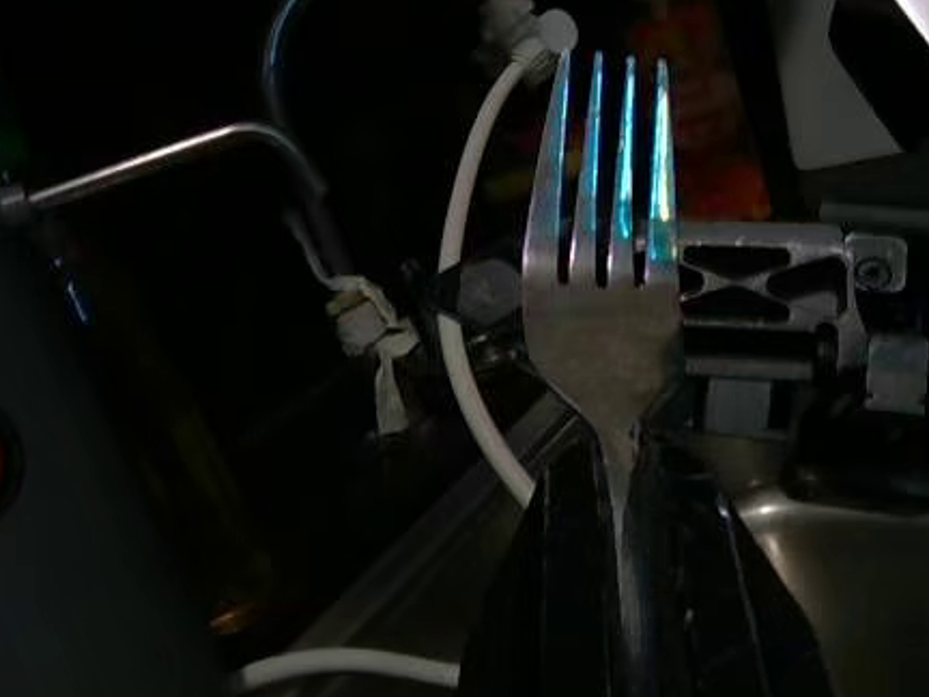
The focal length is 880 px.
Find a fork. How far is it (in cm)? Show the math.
Pixel: (601, 323)
Opposite edges: (523, 305), (677, 300)
Size in the image = sqrt((677 - 523)**2 + (305 - 300)**2) = 154 px
True size ~ 2.2 cm
Depth = focal length * true size / size in the image = 880 * 2.2 / 154 = 12.6 cm
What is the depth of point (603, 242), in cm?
13.1
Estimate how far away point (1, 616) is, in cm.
30.0
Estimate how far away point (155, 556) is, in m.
0.357
